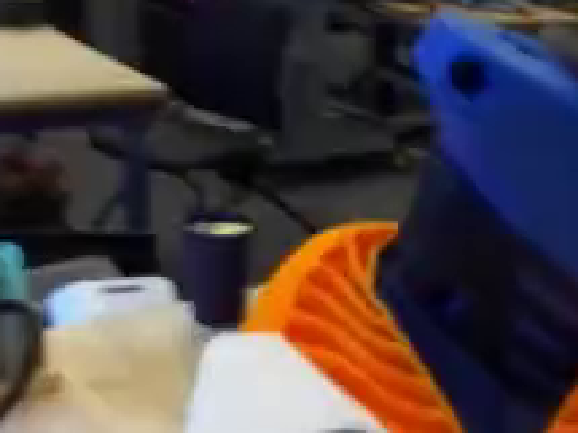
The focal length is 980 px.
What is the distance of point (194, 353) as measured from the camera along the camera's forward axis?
3.204 ft

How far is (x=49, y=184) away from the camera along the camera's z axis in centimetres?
302.3

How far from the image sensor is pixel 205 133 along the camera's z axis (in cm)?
290.4

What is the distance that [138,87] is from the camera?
266.6 centimetres

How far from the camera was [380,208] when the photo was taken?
157.26 inches

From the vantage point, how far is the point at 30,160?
9.864ft

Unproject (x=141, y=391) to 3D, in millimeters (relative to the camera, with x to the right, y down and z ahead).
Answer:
(-125, 153, 910)

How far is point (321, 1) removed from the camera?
12.824 feet

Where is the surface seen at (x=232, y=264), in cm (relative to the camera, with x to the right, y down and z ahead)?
(-5.4, 4.9, 103.2)

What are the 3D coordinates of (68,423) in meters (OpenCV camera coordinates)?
(-0.175, 0.169, 0.862)

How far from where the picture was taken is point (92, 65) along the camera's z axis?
288.7 cm

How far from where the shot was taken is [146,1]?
13.404 ft
